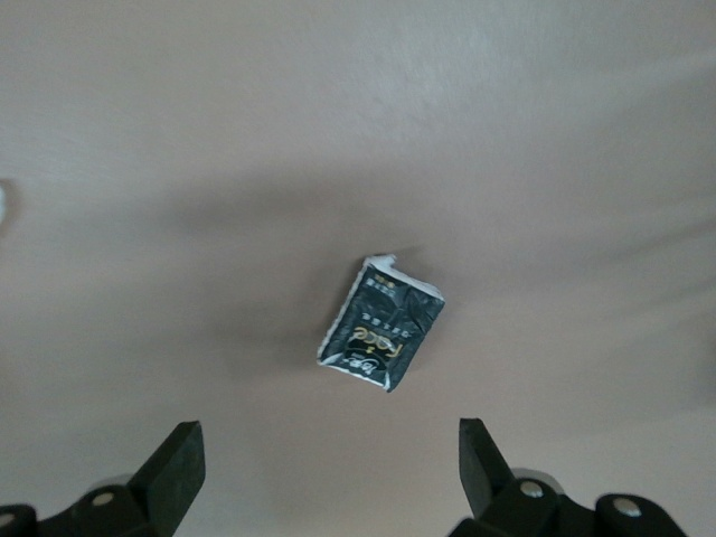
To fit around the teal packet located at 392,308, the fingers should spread 5.4 cm.
